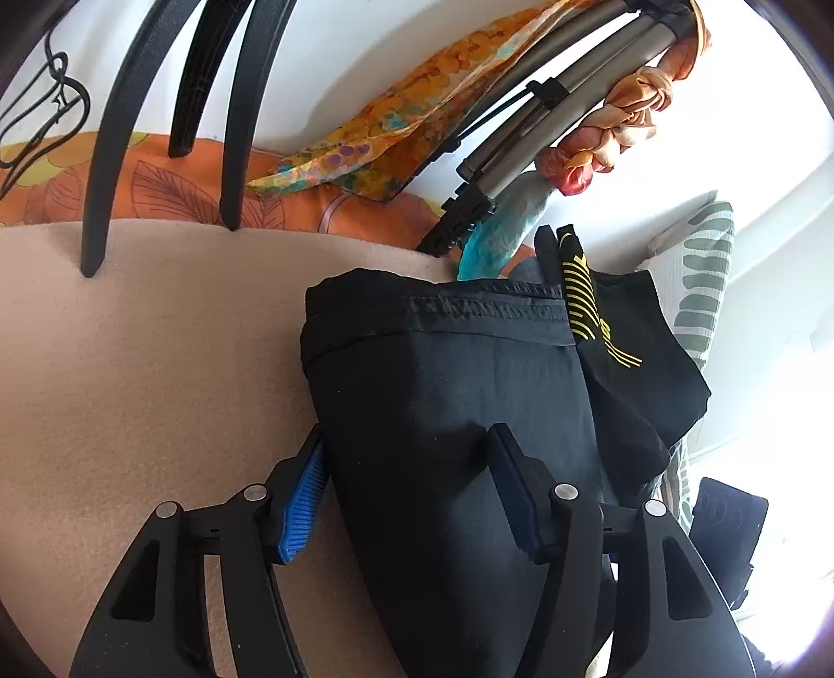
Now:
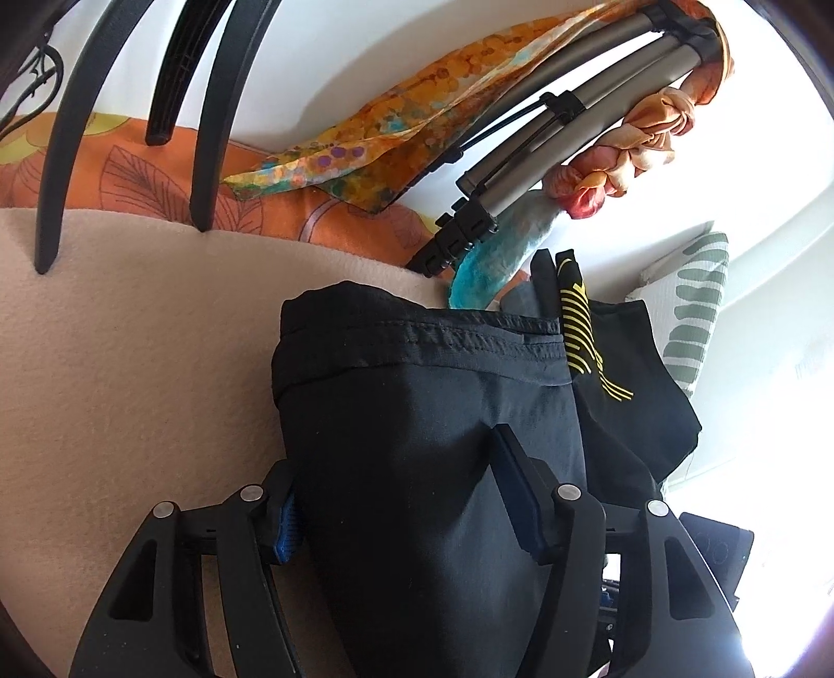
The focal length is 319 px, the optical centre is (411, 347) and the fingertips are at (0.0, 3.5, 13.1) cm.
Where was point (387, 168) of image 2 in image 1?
[392, 161]
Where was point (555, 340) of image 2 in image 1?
[557, 303]
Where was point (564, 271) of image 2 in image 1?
[565, 245]
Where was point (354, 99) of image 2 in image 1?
[355, 101]
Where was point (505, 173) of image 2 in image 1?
[500, 158]
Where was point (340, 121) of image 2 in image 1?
[344, 122]
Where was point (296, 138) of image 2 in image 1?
[306, 141]
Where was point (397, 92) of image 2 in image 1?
[394, 92]
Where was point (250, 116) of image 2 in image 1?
[262, 123]
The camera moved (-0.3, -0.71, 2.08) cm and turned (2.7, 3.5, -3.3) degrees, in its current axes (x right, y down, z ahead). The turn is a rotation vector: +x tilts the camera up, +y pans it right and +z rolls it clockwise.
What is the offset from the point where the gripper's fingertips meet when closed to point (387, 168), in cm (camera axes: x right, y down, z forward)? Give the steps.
In image 1: (392, 161)
Lens distortion: too large to triangulate
Estimated depth: about 18.8 cm
Right of the camera: about -1.6 cm
Down from the camera: about -11.8 cm
From the fingertips = (right, down, depth) - fingertips = (-1.6, -11.8, 18.8) - (0.0, 3.5, 13.1) = (-1.6, -15.3, 5.7) cm
Is that point where the fingertips would close? no
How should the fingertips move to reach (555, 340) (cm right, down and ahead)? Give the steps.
In image 1: (557, 303)
Lens distortion: too large to triangulate
Estimated depth: about 15.8 cm
Right of the camera: about 7.7 cm
Down from the camera: about -0.4 cm
From the fingertips = (right, down, depth) - fingertips = (7.7, -0.4, 15.8) - (0.0, 3.5, 13.1) = (7.7, -3.9, 2.7) cm
Is that point where the fingertips would close? no
